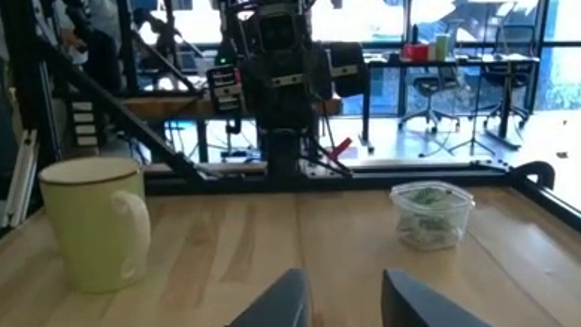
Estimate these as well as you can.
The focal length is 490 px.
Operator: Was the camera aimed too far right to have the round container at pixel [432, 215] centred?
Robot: No.
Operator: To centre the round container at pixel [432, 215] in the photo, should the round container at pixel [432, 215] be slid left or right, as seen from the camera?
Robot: Left.
